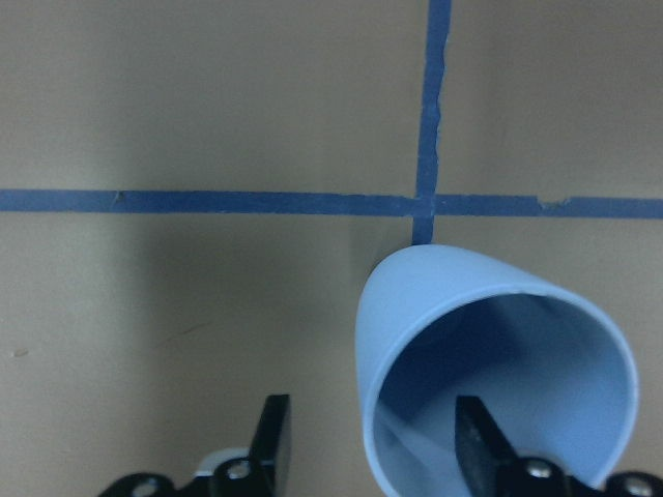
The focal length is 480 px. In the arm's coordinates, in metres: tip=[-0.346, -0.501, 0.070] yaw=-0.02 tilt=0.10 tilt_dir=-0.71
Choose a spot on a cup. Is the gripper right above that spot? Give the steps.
Cup: pixel (454, 321)
Where the gripper would land: (371, 422)
Gap right in the picture ≈ 0.052 m
Gap up in the picture ≈ 0.009 m
Picture right, in the arm's axes = (cos(yaw), sin(yaw)) = (cos(-0.02), sin(-0.02)) = (1.000, -0.020)
Picture up, in the arm's axes = (-sin(yaw), cos(yaw)) = (0.020, 1.000)
Move = gap right × picture right + gap up × picture up = 0.052 × (1.000, -0.020) + 0.009 × (0.020, 1.000) = (0.052, 0.008) m
Goal = tip + move = (-0.346, -0.501) + (0.052, 0.008) = (-0.294, -0.493) m
Length of the move = √(0.052² + 0.008²) = 0.053 m
Lined up (within 0.02 m)? 0.053 ≥ 0.02, so no
